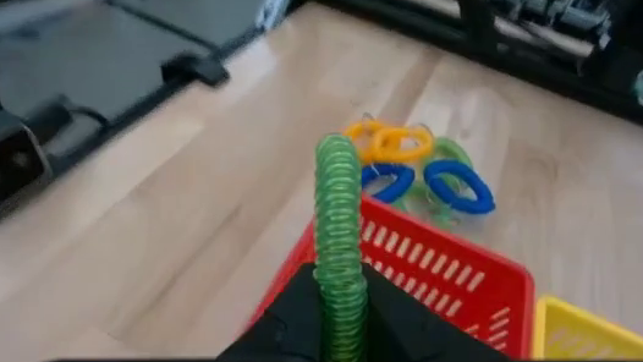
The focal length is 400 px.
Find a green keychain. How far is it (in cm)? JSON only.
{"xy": [338, 221], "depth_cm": 8.2}
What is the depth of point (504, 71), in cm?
45.1
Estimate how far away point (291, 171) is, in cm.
29.5
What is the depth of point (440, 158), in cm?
32.1
